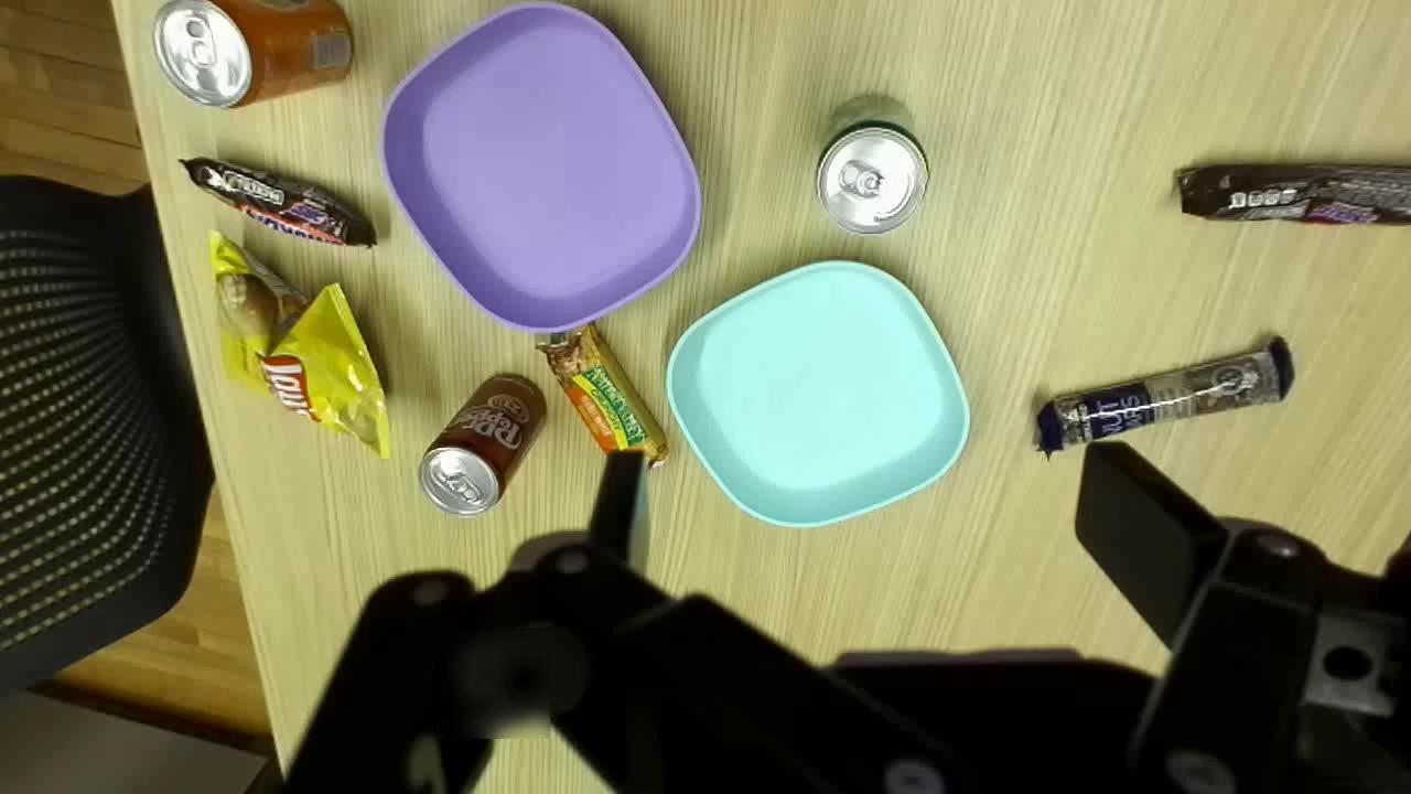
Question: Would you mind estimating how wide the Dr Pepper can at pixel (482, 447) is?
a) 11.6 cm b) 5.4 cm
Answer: b)

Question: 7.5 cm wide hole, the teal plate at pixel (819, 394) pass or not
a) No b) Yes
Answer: a)

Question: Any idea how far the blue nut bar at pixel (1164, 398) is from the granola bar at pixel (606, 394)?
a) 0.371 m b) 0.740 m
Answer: a)

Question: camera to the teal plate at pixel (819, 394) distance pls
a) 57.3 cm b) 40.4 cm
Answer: a)

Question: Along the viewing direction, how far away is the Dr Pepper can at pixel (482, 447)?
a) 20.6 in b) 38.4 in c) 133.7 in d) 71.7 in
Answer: a)

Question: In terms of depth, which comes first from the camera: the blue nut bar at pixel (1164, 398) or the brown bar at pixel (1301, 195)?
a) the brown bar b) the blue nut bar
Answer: a)

